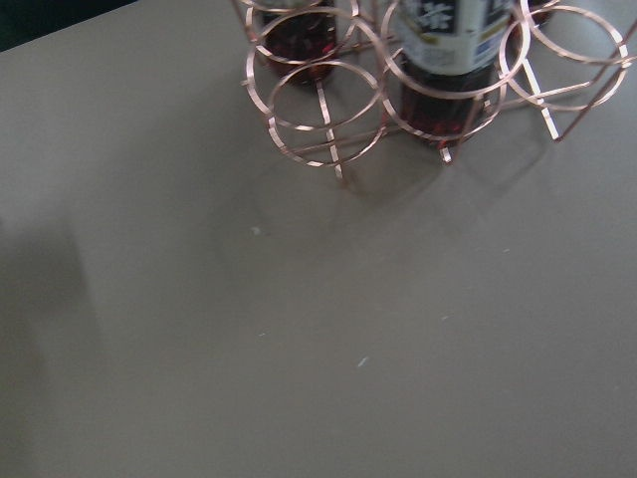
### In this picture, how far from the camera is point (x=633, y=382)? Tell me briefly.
Approximately 33.2 centimeters.

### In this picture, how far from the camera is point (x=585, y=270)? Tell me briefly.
Approximately 35.4 centimeters.

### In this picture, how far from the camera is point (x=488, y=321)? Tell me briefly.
Approximately 34.5 centimeters.

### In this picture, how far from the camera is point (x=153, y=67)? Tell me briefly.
Approximately 40.6 centimeters.

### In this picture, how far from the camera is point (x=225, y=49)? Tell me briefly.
Approximately 41.0 centimeters.

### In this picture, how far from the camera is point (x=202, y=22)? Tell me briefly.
Approximately 41.8 centimeters.

